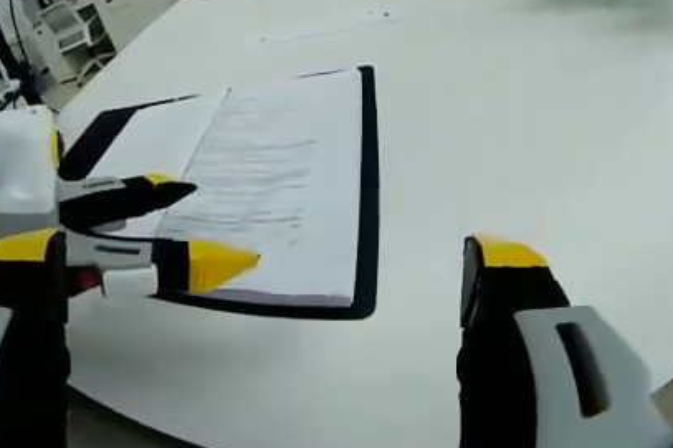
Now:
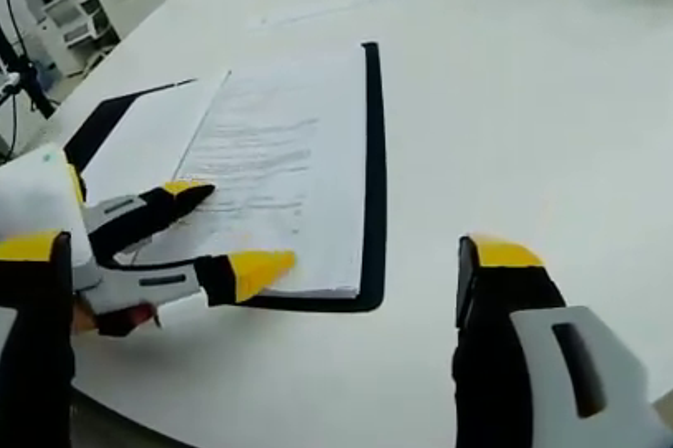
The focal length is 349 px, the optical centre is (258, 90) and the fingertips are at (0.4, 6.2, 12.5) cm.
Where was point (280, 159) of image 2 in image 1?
[280, 176]
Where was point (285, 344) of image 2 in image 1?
[284, 349]
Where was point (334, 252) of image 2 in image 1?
[330, 263]
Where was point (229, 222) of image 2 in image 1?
[228, 234]
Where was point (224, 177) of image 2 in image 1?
[224, 190]
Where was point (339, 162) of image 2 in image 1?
[336, 180]
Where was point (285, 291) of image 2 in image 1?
[283, 299]
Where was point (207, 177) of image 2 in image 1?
[205, 187]
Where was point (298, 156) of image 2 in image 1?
[297, 174]
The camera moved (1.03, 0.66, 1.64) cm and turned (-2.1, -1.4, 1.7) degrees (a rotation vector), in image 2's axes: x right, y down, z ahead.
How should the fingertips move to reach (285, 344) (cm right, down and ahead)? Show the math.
Match in image 1: (284, 349)
Lens distortion: too large to triangulate
Depth by eye ≈ 17.2 cm
Right of the camera ≈ 1.6 cm
Down from the camera ≈ 15.5 cm
From the fingertips = (right, down, depth) - fingertips = (1.6, 15.5, 17.2) - (0.4, 6.2, 12.5) = (1.2, 9.3, 4.7) cm
Is that point where the fingertips would close? no
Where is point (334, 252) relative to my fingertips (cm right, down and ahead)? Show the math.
Match in image 1: (330, 263)
Lens distortion: too large to triangulate
Depth by eye ≈ 20.6 cm
Right of the camera ≈ 4.9 cm
Down from the camera ≈ 10.5 cm
From the fingertips = (right, down, depth) - fingertips = (4.9, 10.5, 20.6) - (0.4, 6.2, 12.5) = (4.5, 4.3, 8.1) cm
Is that point where the fingertips would close? no
